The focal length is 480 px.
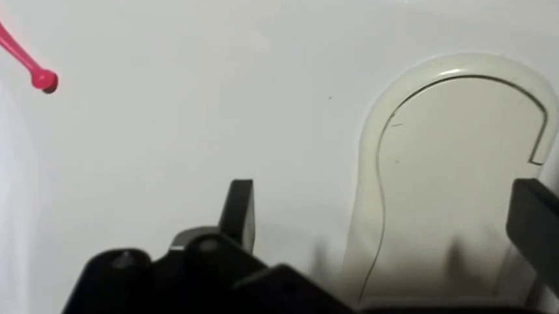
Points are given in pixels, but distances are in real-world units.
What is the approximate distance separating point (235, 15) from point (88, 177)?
201 mm

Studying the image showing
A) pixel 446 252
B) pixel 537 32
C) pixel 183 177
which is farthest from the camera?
pixel 183 177

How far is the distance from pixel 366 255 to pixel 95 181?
0.826 feet

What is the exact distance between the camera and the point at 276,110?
0.395 metres

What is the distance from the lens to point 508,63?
352 millimetres

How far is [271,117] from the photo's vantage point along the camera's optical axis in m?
0.397

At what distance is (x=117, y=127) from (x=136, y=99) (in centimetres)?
3.2

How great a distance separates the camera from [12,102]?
0.438 m

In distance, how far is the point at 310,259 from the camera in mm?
417

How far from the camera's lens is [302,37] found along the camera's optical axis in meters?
0.379

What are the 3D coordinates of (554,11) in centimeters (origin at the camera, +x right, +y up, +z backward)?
(20.5, 10.9, -34.6)

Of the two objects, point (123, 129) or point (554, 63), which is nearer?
point (554, 63)

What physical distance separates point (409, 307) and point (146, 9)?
1.200 feet

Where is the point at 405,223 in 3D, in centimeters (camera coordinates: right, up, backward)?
(10.3, -5.4, -39.0)

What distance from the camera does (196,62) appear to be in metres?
0.399

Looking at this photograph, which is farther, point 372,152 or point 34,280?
point 34,280

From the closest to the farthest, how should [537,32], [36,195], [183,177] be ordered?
[537,32] < [183,177] < [36,195]

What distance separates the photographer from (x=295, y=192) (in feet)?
1.331

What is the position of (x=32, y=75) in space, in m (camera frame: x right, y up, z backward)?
(-0.219, 0.073, -0.429)

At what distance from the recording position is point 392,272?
402mm

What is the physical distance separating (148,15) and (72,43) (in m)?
0.075

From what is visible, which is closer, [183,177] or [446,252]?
[446,252]

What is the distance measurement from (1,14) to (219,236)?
15.95 inches
